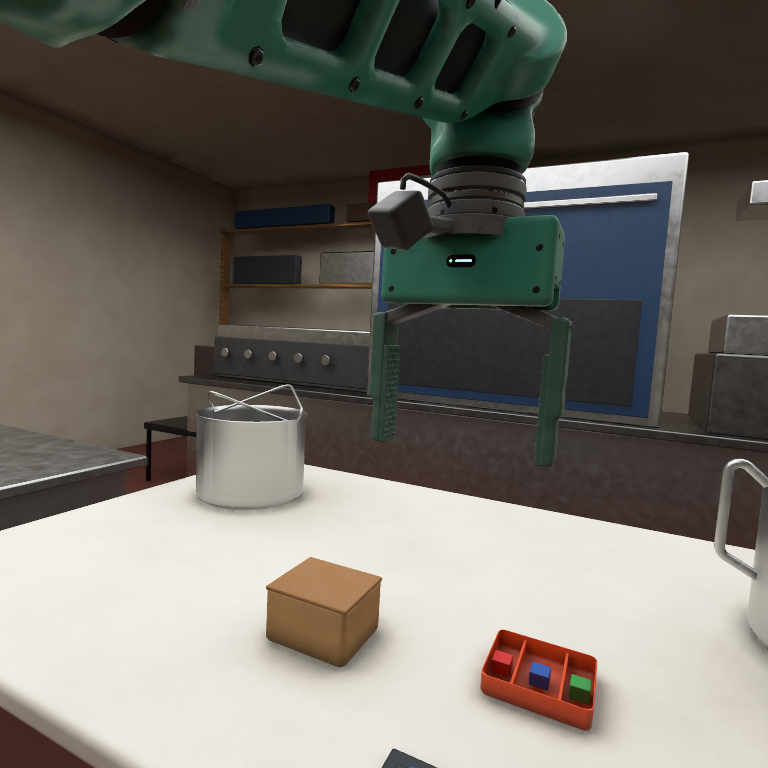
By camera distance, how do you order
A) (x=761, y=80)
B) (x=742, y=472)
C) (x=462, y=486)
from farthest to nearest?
(x=761, y=80)
(x=462, y=486)
(x=742, y=472)

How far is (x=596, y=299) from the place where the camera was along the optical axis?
8.467 ft

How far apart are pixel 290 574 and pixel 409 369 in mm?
2336

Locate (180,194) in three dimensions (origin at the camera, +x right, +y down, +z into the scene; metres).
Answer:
(-2.376, -2.212, 5.739)

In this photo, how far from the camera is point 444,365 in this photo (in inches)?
116.58

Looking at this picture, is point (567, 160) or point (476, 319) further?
point (567, 160)

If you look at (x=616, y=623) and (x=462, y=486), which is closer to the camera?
(x=616, y=623)

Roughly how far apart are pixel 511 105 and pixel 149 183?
19.838ft

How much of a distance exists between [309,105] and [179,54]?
449.6 cm

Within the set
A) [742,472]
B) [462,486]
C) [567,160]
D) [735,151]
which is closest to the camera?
[742,472]

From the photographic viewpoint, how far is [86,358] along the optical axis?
4900 millimetres

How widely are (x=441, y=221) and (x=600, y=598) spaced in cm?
89.6

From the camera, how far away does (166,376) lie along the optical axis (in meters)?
5.788

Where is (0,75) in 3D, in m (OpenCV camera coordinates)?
(-2.976, -2.394, 3.815)

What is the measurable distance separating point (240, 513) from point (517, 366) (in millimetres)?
1933

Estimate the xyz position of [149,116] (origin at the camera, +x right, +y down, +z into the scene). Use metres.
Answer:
(-2.103, -2.399, 4.408)

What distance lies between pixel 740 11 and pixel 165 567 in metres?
3.755

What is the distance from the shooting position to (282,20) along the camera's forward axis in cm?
16.5

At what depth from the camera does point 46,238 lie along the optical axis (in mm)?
4466

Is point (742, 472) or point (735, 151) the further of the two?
point (735, 151)

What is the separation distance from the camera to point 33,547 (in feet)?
3.310

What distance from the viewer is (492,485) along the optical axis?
114.10 inches

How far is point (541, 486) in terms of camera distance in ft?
9.111
